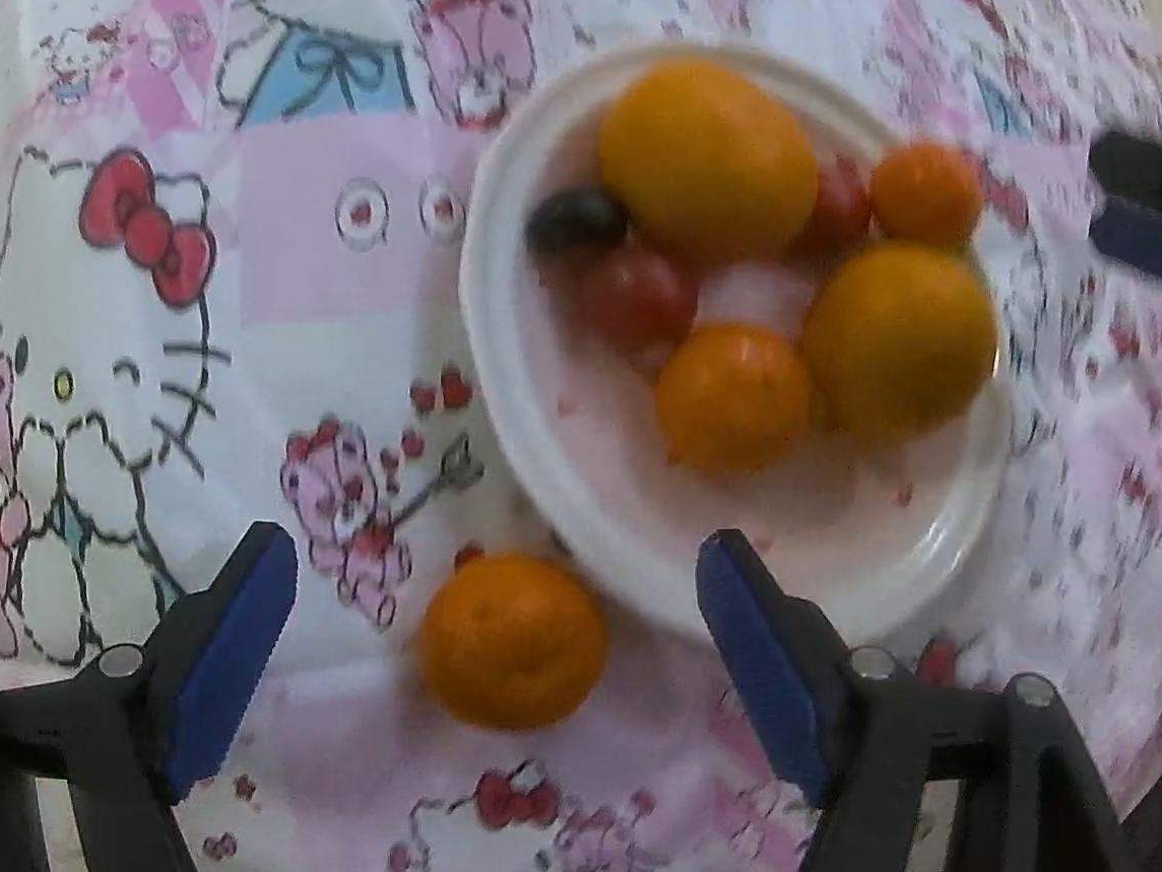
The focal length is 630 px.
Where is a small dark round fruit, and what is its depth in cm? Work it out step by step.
Pixel: (583, 215)
Edges: (527, 225), (628, 216)
Apparent size = sqrt((628 - 527)**2 + (225 - 216)**2) = 101 px
Physical size ~ 2.7 cm
Depth = focal length * physical size / apparent size = 630 * 2.7 / 101 = 16.8 cm
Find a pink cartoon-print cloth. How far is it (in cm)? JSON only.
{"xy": [199, 9], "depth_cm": 16.6}
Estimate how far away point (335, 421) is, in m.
0.155
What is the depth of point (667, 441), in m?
0.171
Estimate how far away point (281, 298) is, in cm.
15.5
